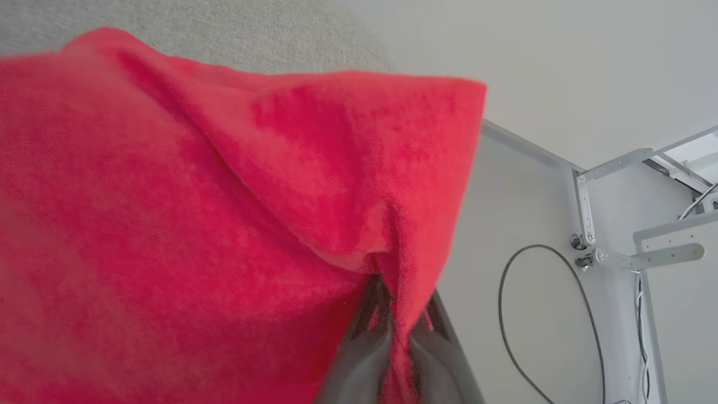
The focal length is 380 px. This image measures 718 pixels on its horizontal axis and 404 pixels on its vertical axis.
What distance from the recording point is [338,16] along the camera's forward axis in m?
0.34

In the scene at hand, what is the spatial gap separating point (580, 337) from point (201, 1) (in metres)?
0.90

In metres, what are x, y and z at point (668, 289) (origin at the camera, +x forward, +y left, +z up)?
(0.737, -0.667, -0.189)

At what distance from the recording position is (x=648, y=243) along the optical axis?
2.622ft

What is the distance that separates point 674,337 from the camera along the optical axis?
27.95 inches

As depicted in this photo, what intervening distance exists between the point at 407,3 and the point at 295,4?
1.308ft

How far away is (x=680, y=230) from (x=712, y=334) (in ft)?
0.71

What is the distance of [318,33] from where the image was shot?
0.31 meters

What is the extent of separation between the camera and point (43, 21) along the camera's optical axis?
7.94 inches

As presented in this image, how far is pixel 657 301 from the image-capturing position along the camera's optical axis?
75.3 cm

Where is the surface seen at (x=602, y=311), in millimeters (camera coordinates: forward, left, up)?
(838, -581, -262)

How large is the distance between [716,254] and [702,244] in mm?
35

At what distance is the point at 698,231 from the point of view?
27.80 inches

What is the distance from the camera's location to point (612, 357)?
0.80 metres

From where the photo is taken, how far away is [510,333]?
0.70 metres

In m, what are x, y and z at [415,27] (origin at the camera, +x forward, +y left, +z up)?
(0.684, -0.104, 0.317)
